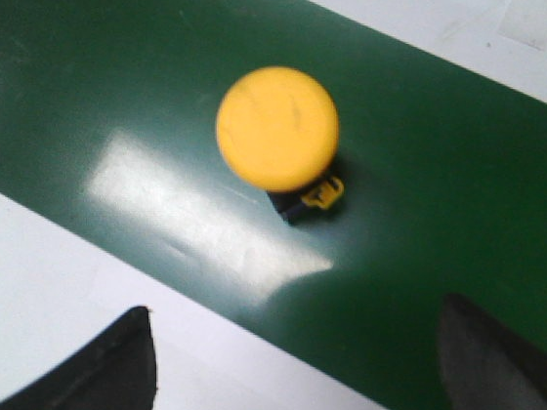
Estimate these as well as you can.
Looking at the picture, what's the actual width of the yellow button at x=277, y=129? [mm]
36 millimetres

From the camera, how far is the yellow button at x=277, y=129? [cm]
13.5 centimetres

